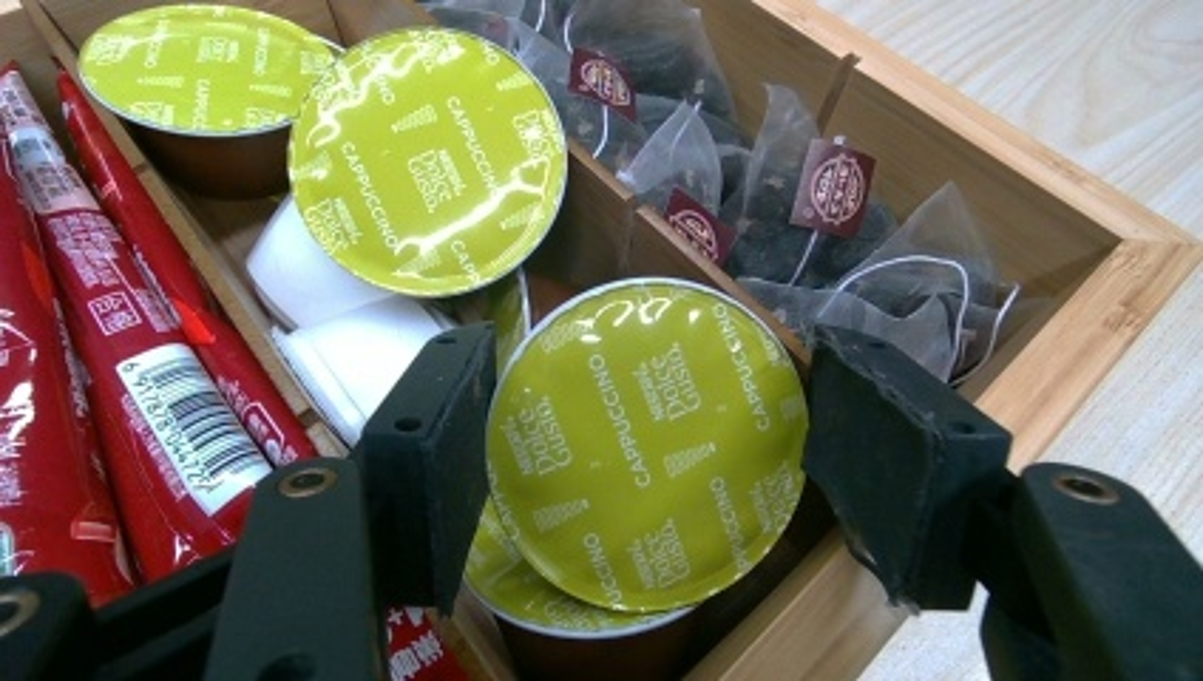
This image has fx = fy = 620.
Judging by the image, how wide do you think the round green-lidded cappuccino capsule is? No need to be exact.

5 cm

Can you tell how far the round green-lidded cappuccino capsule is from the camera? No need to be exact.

9 cm

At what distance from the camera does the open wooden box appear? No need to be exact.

12 cm

